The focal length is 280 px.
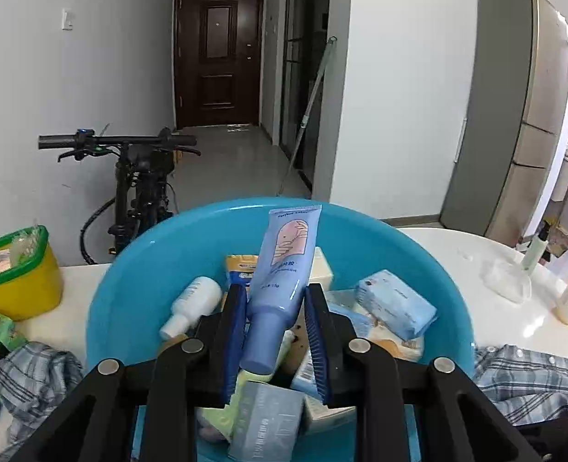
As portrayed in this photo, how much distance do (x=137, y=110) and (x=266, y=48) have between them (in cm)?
218.2

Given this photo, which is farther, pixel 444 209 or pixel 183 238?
pixel 444 209

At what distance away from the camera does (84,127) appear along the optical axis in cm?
99.2

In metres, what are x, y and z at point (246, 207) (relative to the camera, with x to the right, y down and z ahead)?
(-0.049, -0.031, 0.368)

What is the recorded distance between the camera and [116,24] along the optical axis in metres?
1.13

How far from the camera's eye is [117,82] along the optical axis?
4.362 ft

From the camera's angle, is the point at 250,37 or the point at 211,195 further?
the point at 250,37

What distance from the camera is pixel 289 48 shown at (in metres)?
2.50

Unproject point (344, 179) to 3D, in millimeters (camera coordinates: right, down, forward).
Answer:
(357, -303, 1631)

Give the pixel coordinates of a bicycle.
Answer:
[137, 179]

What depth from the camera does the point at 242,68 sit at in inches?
136.72

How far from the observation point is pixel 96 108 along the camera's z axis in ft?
3.62

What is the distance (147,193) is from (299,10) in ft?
7.28

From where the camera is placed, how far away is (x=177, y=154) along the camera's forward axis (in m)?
2.79

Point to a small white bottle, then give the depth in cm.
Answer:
(193, 306), 29.2 cm

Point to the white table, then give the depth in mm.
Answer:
(450, 248), 477 mm

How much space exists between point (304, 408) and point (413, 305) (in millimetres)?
133

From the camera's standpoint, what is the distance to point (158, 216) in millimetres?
1299

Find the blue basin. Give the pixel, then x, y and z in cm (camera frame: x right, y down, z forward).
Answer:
[124,290], at (-15.2, 5.9, 23.6)

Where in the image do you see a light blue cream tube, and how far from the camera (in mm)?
(282, 276), 125 mm

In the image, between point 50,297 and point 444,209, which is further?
point 444,209

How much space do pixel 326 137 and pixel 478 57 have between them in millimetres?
1207
